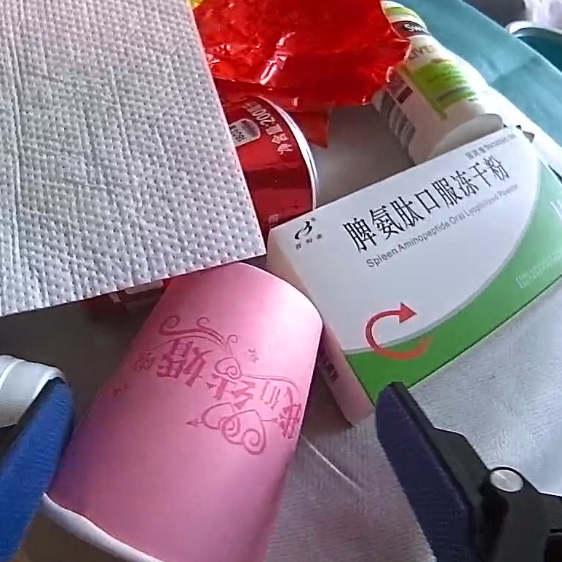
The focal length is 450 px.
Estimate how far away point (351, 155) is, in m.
0.211
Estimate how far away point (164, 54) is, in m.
0.146
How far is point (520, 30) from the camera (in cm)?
36.8
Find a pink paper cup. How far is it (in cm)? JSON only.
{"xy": [206, 418], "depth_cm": 10.3}
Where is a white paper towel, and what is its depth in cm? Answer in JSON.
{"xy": [46, 135], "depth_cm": 14.0}
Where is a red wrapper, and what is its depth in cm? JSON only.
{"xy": [293, 40], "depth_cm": 18.4}
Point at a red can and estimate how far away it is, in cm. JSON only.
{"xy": [279, 164], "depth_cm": 14.7}
